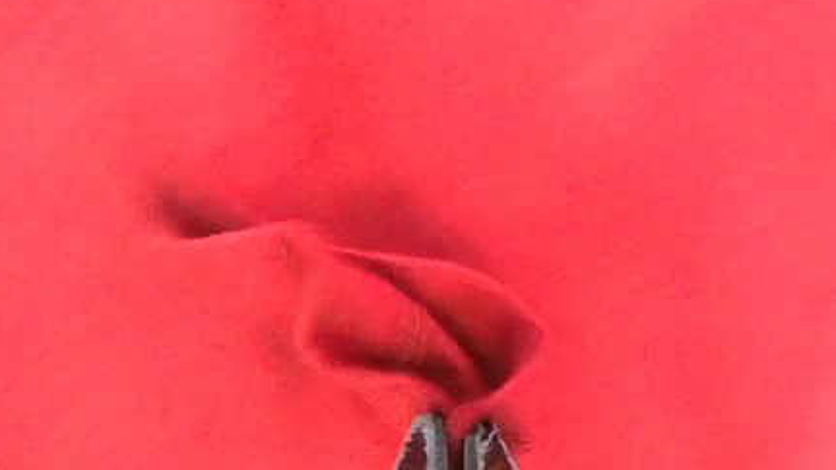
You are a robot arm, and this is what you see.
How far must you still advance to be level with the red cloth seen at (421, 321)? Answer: 0.025 meters.
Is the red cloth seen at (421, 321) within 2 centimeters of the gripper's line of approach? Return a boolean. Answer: true
